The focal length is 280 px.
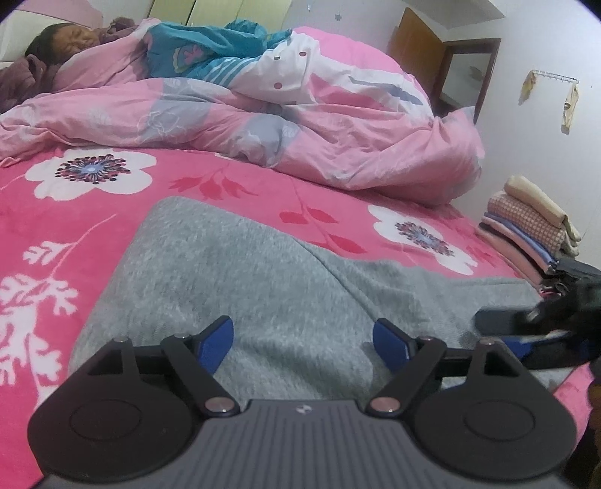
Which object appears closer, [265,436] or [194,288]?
[265,436]

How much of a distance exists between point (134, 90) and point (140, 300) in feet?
1.955

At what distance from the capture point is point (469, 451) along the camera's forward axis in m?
0.040

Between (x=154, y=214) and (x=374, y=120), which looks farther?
(x=374, y=120)

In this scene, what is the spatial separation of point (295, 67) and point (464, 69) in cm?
264.0

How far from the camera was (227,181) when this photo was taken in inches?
17.55

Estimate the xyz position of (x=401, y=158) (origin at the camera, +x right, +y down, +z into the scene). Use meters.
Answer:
(0.224, -0.224, 0.581)

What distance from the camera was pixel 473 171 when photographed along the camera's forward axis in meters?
0.717

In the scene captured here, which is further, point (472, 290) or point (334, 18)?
point (334, 18)

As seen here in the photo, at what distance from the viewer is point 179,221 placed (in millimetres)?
179

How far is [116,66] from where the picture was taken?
50.8 cm

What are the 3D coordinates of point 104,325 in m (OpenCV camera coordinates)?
(-0.099, 0.034, 0.112)

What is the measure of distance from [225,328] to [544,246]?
2.581 ft

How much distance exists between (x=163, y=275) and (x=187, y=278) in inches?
0.56

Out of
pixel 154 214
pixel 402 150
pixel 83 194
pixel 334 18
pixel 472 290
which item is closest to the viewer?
pixel 154 214

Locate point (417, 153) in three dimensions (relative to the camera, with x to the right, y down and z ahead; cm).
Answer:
(26.6, -24.0, 58.1)

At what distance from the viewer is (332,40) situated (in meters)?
0.685

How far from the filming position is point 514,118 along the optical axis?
4.660 ft

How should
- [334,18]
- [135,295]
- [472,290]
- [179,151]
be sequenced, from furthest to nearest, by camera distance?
[334,18] → [179,151] → [472,290] → [135,295]

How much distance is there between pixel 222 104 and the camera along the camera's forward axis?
0.605m

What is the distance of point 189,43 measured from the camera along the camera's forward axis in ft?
1.763

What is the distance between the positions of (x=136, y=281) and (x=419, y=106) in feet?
2.899

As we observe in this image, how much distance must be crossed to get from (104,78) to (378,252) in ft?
2.650
